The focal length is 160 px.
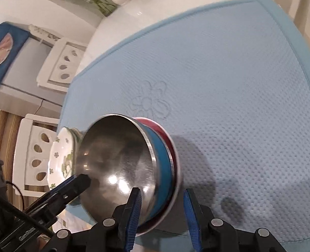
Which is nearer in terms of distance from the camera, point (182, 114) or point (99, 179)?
point (99, 179)

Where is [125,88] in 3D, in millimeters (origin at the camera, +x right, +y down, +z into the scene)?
(-67, -87, 346)

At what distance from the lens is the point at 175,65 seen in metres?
0.281

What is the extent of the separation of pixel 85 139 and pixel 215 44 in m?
0.264

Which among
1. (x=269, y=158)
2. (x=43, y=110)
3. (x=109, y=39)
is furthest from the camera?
(x=43, y=110)

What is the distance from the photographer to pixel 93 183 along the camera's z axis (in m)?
0.179

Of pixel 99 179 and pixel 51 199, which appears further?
pixel 99 179

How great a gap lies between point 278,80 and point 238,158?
0.131 meters

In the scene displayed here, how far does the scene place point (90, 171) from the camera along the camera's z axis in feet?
0.601

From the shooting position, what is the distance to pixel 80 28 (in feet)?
2.497

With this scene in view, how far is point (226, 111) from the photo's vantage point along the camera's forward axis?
0.654 ft

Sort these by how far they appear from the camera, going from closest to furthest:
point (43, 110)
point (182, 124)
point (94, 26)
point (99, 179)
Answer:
point (99, 179) → point (182, 124) → point (94, 26) → point (43, 110)

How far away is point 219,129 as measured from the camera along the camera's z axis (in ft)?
0.650

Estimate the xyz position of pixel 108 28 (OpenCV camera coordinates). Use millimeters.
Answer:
(-224, -484, 634)

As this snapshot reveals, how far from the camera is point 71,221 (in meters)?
0.346

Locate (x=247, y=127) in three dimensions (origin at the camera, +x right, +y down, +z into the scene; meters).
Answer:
(0.118, -0.003, 0.176)

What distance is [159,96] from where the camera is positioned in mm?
278

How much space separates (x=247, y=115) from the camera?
18.0 centimetres

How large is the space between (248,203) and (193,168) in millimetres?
88

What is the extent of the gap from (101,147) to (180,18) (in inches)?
14.02

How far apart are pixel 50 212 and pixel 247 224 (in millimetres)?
218

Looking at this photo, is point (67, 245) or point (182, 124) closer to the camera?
point (67, 245)
